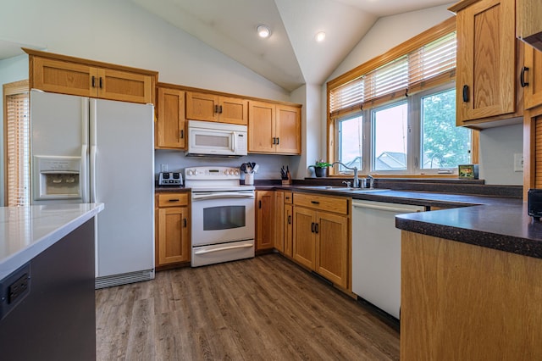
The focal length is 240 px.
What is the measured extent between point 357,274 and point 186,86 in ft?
9.59

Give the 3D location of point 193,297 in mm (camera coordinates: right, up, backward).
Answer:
(-646, -978, -1991)

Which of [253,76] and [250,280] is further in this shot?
[253,76]

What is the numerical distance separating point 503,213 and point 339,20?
101 inches

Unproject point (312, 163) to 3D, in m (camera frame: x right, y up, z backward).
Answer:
(0.61, 0.24, -3.48)

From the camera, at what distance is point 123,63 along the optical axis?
2.92 m

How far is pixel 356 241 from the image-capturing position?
1.87 metres

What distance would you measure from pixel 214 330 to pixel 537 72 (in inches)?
89.0

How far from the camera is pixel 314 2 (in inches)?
95.9

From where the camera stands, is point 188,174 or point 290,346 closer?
point 290,346

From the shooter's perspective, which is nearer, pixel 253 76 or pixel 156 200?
pixel 156 200

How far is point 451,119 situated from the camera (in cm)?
205

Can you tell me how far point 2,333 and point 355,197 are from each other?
1.85 meters

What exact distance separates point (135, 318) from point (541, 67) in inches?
109

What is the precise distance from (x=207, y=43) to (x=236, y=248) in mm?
2792

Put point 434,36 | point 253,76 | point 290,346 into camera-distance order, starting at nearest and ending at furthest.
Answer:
point 290,346 → point 434,36 → point 253,76

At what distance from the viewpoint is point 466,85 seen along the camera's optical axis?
1436mm

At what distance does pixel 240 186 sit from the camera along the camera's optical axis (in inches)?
127

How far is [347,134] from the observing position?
3203 millimetres

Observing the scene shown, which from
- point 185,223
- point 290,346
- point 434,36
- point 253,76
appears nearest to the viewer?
point 290,346

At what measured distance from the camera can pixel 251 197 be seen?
2969mm

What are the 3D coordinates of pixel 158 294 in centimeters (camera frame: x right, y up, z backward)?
(-97, -98, -206)

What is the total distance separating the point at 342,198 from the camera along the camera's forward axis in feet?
6.60
